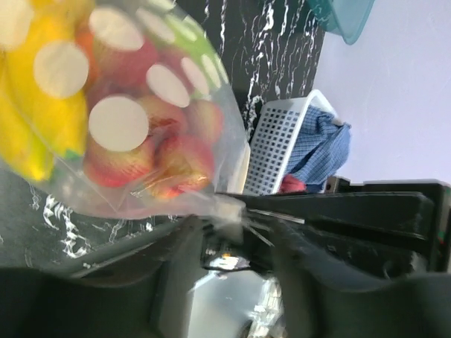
Q: What's the along-axis gap between the gripper tips and the bag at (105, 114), in m? Digits only.
A: 0.038
Q: Could you tell me how far to the left or right the bag is from the fingers, in m?
A: left: 0.066
